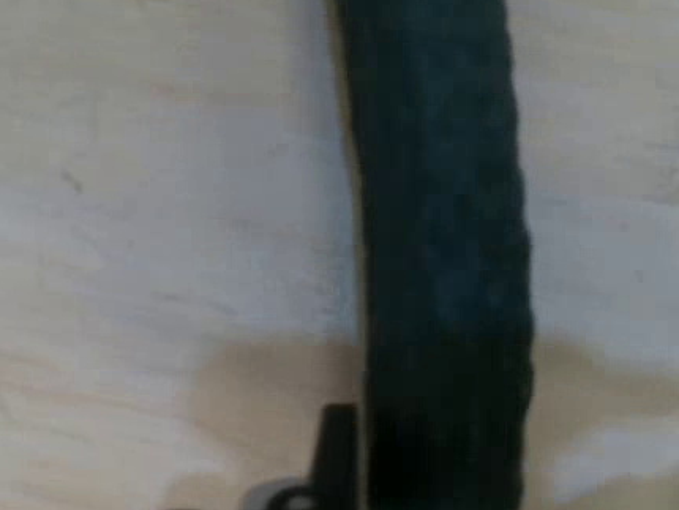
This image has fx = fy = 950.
is the long dark-green cucumber near (439, 206) nearer to camera compared to the spot at (35, 458)
Return a boolean.
Answer:
true
Give the depth of the spot at (592, 409) relative to the camera. Measure in centimeters. Answer in a sentence.
Answer:
I'd estimate 20.7 centimetres.
Tell me how far it is between the long dark-green cucumber near (439, 206) and the spot at (640, 228). Measure in centimeters. Tell me briefly.
Answer:
Somewhere around 5.5 centimetres.
From where this photo was taken, how far away is the spot at (116, 461), in centimeters? Tell me briefly.
Answer:
Close to 21.5 centimetres.
